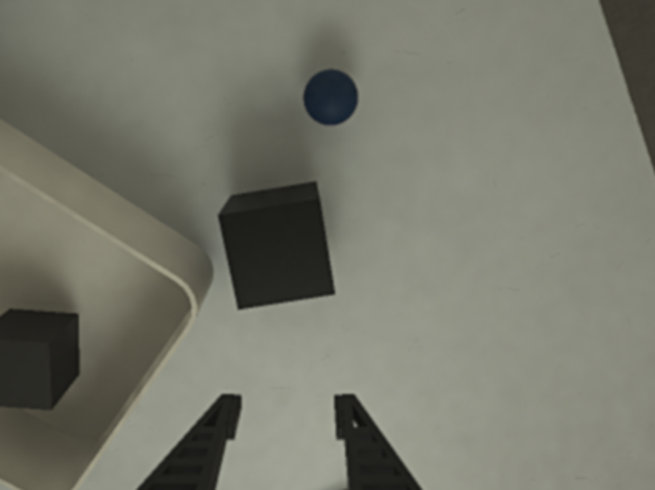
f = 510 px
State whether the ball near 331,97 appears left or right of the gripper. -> Right
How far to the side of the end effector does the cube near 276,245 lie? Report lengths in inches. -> Left 0.4 in
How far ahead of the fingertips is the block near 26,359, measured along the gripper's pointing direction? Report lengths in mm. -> Roughly 89 mm
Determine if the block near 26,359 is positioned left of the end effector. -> Yes
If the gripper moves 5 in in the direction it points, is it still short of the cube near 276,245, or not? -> No
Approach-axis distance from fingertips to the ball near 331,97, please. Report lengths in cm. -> Roughly 11.1 cm
